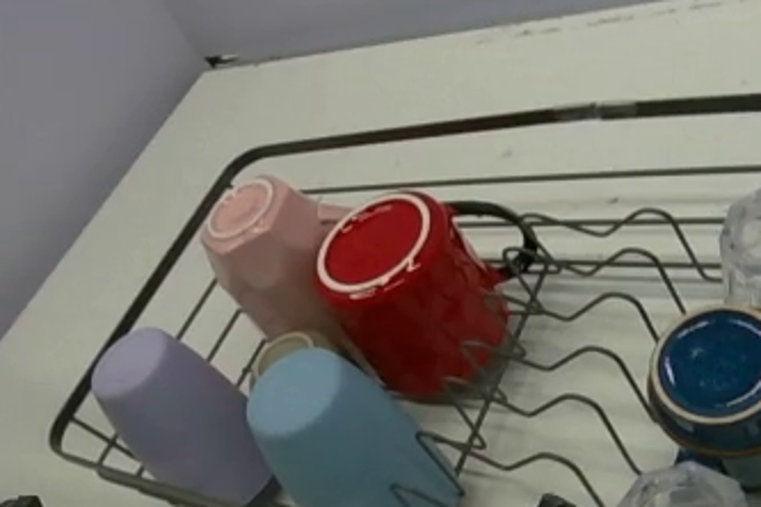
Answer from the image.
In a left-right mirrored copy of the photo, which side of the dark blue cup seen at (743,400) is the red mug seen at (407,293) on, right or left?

right

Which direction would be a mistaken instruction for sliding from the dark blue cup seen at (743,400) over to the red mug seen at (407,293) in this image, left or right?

right

